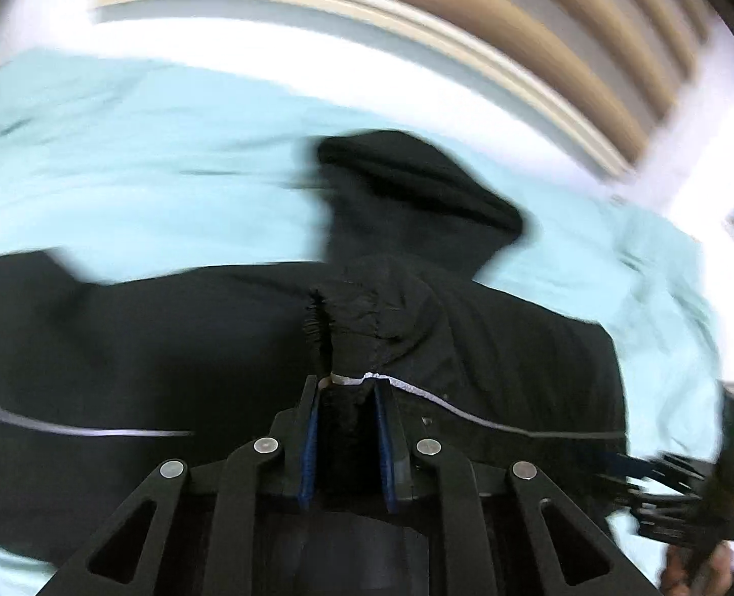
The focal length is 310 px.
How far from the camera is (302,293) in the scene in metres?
0.245

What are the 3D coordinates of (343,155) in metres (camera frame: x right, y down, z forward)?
(-0.026, -0.172, 0.350)

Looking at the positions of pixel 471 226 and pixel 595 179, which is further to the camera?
pixel 595 179

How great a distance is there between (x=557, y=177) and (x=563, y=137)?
11.9cm

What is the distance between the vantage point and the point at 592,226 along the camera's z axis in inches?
22.29

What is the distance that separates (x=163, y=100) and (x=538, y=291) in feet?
2.200

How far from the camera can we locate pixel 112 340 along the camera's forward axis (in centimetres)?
15.9

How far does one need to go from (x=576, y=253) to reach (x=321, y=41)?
24.51 inches

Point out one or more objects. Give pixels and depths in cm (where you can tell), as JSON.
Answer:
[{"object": "elastic cuff", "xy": [320, 323]}, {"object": "thin white piping", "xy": [408, 389]}, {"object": "jacket", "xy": [206, 364], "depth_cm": 18.5}]

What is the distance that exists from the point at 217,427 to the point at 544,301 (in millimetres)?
470

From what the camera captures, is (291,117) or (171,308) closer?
(171,308)

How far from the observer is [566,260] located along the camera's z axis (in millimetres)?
497

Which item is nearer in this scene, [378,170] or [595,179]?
[378,170]

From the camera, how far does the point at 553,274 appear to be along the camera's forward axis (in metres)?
0.475

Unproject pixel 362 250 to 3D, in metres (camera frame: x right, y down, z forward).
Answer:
(-0.004, -0.051, 0.336)

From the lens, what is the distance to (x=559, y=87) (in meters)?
0.470

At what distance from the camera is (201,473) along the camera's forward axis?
63 millimetres

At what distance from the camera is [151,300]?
0.188 meters
